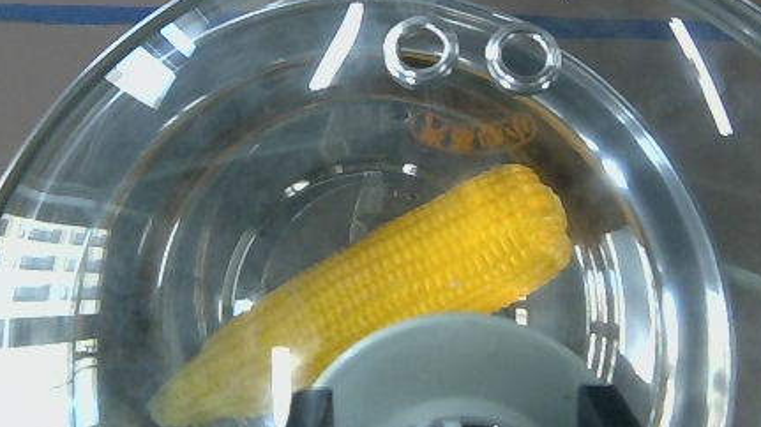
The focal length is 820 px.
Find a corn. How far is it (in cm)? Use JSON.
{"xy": [481, 246], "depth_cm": 30.0}
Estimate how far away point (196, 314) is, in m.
0.258
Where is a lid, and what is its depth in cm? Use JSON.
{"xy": [751, 279], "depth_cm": 26.1}
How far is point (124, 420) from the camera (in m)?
0.231
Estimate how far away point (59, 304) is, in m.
0.211
